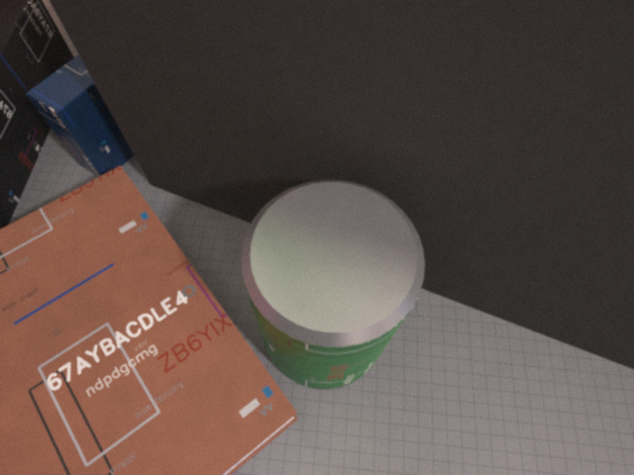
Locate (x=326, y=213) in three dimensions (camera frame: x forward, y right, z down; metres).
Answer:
(0.182, 0.004, -0.010)

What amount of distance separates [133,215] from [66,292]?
0.185 ft

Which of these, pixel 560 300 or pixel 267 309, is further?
pixel 560 300

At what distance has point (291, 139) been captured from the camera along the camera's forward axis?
0.21 metres

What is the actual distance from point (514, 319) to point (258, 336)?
0.518ft

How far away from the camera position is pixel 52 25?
33.1cm

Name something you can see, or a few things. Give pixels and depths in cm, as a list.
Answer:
- can (330, 279): 16.8 cm

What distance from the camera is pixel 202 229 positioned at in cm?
30.1

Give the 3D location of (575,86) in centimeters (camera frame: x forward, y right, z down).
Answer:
(13.1, 7.7, -4.5)

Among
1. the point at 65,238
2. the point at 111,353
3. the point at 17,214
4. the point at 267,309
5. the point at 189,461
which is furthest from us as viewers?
the point at 17,214

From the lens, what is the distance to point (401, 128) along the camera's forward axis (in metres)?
0.17

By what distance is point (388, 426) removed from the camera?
9.70 inches

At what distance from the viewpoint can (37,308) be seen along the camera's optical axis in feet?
0.78

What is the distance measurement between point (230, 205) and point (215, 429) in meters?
0.14

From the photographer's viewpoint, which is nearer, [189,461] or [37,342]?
[189,461]

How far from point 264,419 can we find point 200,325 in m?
0.06

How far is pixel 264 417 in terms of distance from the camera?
215mm

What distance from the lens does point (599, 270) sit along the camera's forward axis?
0.651 feet
